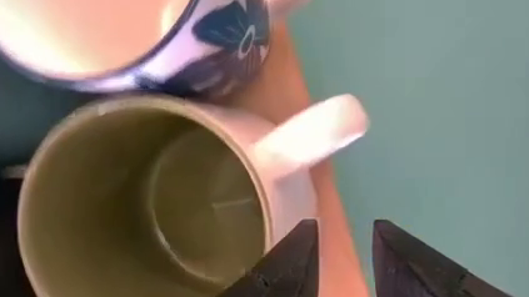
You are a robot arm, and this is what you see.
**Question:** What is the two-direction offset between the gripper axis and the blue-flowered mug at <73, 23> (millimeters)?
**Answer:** left by 86 mm, then up by 55 mm

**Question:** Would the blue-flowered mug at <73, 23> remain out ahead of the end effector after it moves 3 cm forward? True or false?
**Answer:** true

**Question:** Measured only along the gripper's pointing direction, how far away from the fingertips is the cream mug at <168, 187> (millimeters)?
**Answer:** about 88 mm

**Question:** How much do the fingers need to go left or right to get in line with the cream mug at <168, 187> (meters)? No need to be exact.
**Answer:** left by 0.08 m

